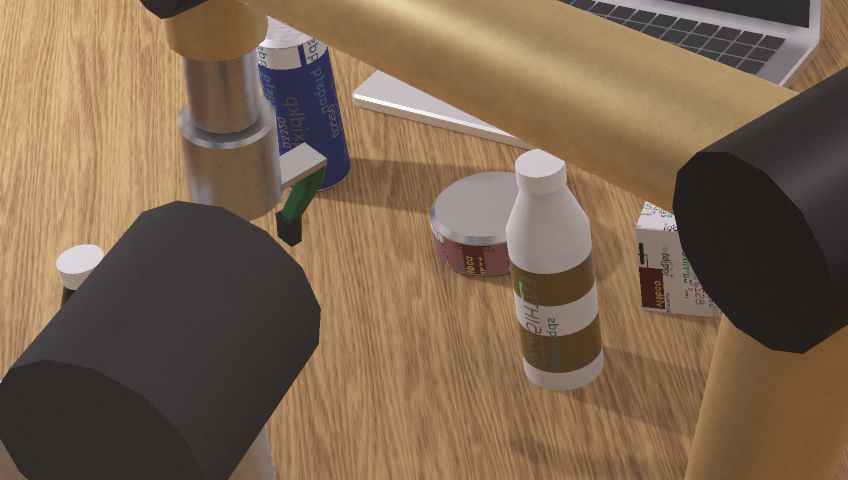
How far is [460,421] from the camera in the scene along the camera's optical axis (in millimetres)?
1162

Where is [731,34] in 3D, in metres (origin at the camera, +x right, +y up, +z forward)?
(0.244, 0.163, 1.463)

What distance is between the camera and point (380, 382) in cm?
120.3

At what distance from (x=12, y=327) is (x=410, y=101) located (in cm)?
36.0

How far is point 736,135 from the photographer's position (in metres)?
0.610

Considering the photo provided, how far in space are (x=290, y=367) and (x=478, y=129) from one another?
2.487 ft

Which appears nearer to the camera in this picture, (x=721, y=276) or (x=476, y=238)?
(x=721, y=276)

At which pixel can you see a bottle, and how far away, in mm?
(553, 277), 1118 mm

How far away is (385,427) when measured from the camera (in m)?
1.168

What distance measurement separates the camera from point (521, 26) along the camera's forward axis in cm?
73.2

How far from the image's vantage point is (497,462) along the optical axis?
1.128 m

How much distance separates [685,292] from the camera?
120.3 centimetres

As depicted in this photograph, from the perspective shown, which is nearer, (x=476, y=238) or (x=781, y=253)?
(x=781, y=253)

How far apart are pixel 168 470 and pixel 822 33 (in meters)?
0.943

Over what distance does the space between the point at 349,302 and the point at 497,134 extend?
20.7 centimetres

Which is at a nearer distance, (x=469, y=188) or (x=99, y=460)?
(x=99, y=460)

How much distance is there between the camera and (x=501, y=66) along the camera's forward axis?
2.399 ft

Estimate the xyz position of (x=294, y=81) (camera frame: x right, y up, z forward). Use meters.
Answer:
(-0.093, 0.114, 1.325)
